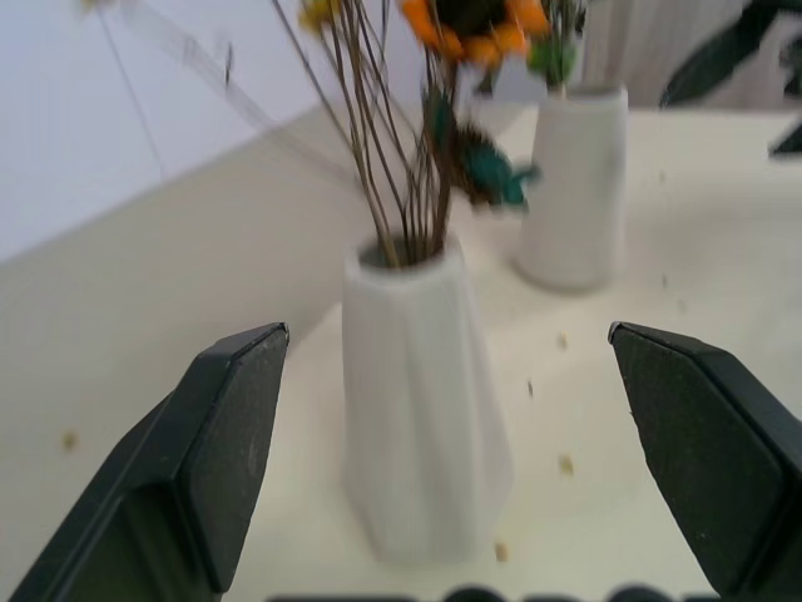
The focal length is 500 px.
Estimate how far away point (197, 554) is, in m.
0.06
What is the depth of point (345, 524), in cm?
24.2
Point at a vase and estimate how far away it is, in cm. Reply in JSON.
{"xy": [572, 231], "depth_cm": 33.9}
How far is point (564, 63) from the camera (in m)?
0.31
